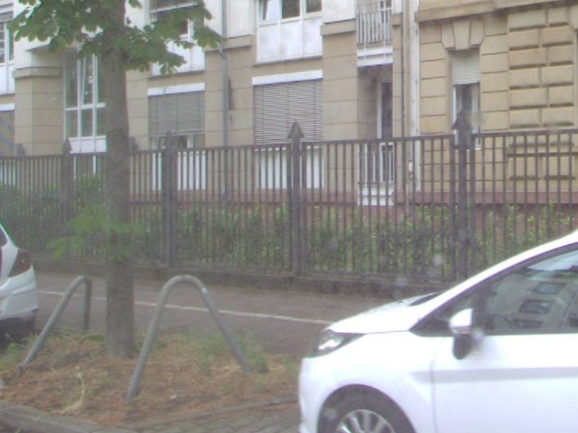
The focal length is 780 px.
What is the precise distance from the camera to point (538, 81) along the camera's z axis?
556 inches

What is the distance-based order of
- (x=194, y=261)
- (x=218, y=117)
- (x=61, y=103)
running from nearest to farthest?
(x=194, y=261)
(x=218, y=117)
(x=61, y=103)

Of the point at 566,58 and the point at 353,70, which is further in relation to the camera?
the point at 353,70

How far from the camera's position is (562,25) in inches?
542

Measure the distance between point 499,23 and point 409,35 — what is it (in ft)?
6.79

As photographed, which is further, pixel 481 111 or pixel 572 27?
pixel 481 111

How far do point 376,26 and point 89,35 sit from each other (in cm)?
1137

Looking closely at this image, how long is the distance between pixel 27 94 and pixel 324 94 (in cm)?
1149

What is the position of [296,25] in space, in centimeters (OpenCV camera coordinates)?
(22, -435, 1843)

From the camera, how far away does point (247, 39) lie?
1906cm

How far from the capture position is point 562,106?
1383 centimetres

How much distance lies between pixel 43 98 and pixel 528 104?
1598cm

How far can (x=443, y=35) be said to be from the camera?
15689mm

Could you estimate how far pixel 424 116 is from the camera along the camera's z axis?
16035mm

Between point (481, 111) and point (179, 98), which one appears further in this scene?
point (179, 98)

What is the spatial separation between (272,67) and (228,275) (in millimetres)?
8467

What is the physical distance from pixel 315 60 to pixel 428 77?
9.97ft

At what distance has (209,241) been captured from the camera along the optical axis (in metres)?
12.2

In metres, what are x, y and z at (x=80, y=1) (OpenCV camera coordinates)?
(-1.64, -1.68, 6.55)

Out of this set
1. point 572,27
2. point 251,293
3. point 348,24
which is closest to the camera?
point 251,293

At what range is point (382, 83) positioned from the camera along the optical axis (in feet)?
57.9

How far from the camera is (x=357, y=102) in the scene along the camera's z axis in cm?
1714

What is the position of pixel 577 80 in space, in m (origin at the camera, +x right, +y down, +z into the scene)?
(5.33, -2.42, 13.67)
